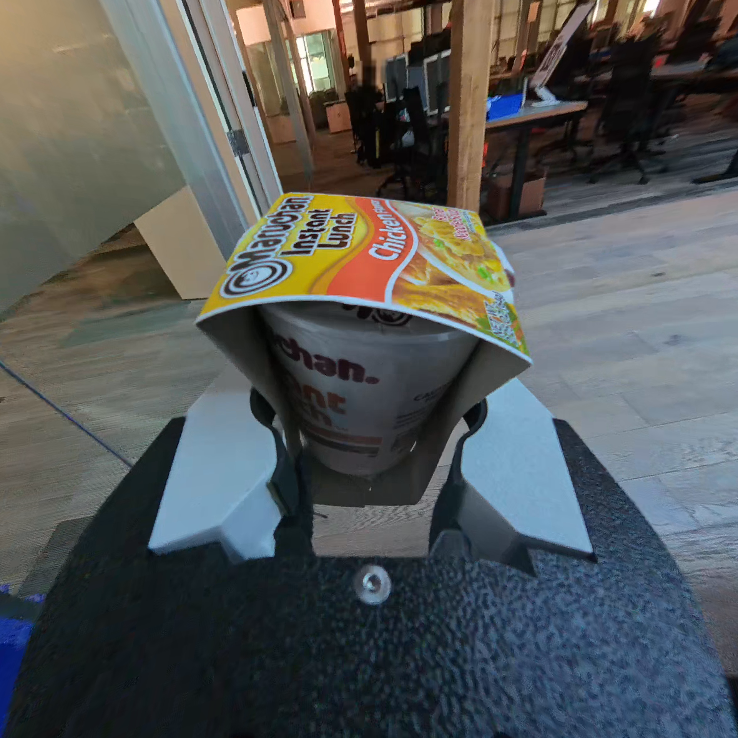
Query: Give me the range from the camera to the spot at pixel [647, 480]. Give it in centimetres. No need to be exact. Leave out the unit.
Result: 100
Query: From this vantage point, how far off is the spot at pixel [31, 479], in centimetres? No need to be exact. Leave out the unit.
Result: 141
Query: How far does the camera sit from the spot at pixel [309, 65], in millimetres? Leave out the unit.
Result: 4907
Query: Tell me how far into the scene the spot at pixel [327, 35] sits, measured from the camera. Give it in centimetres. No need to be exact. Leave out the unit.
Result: 481
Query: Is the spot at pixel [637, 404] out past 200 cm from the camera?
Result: no
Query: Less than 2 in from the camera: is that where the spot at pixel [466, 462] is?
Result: no
